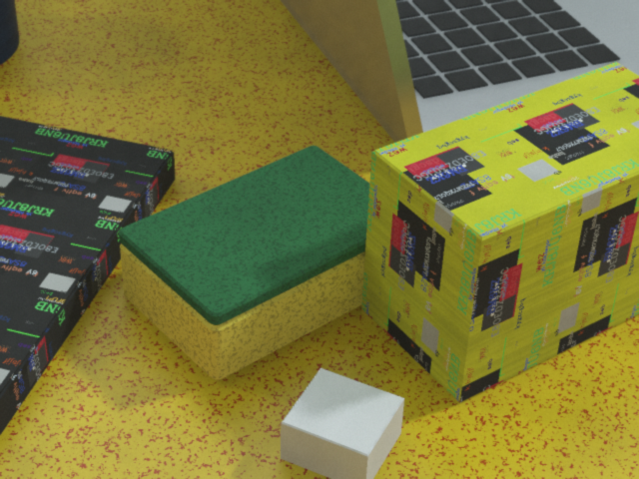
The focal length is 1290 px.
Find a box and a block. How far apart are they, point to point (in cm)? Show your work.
Box: pixel (508, 232), depth ≈ 43.3 cm
Block: pixel (341, 427), depth ≈ 43.7 cm
Offset across the image ≈ 8.7 cm
Depth offset = 43.7 − 43.3 = 0.4 cm
Distance = √(offset across the image² + depth offset²) = √(8.7² + 0.4²) = 8.7 cm
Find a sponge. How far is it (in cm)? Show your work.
Pixel: (252, 260)
Edge pixels: (145, 315), (366, 218)
Span in the image = √((366 − 145)² + (315 − 218)²) = 241 px
Real span ≈ 9.4 cm
Distance = focal length × real span / span in the image = 1290 × 9.4 / 241 = 50.3 cm
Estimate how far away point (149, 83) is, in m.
0.65
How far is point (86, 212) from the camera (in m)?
0.53
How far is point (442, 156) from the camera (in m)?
0.46
